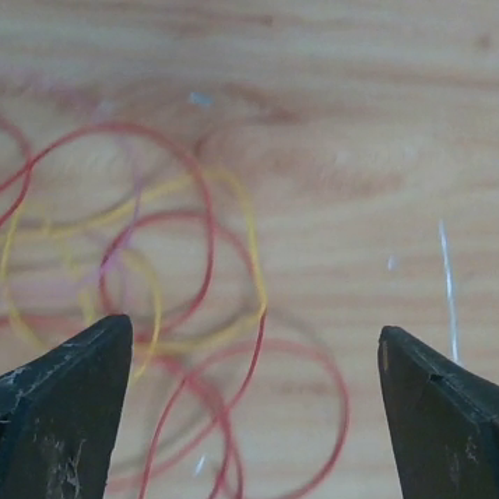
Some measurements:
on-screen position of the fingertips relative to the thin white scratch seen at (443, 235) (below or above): below
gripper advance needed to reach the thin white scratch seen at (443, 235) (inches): 4
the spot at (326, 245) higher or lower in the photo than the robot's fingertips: higher
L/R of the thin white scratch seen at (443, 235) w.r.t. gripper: right
